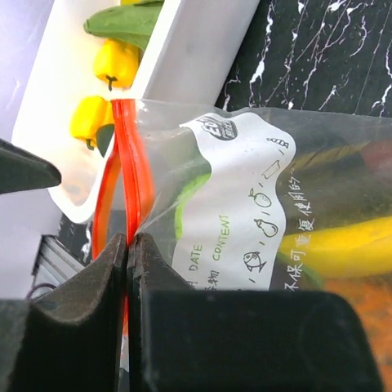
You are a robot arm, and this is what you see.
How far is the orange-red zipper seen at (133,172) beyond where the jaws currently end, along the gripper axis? 17 millimeters
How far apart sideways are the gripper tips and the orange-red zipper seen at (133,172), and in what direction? 2 millimeters right
